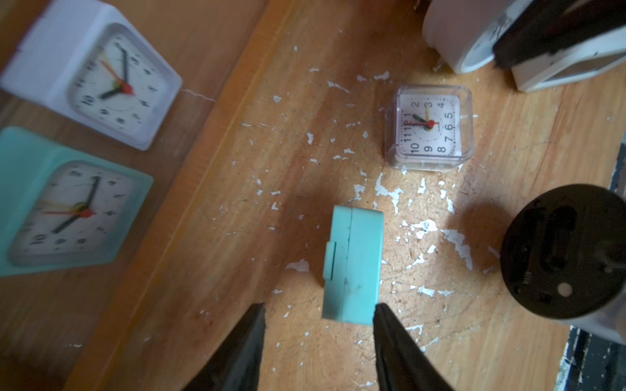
[request] is the teal square clock at column 72, row 198 down or up from the white clock at column 464, row 26 in the frame
[reply] down
[request] Can you tell me which way the gripper should slide sideways to avoid the teal square clock at column 72, row 198?
[reply] right
[request] Taking the white clock at column 464, row 26 as the fixed target, in which direction, right or left, must the teal square clock at column 72, row 198 travel within the frame?
[reply] right
